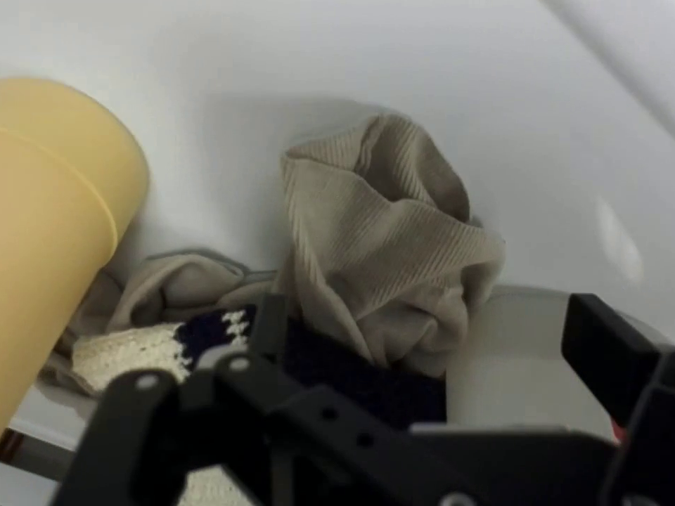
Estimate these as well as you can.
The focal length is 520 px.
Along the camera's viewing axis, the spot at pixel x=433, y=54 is 0.22 m out.
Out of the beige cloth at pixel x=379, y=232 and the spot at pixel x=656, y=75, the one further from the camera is the beige cloth at pixel x=379, y=232.
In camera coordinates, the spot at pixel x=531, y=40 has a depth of 0.21 m.
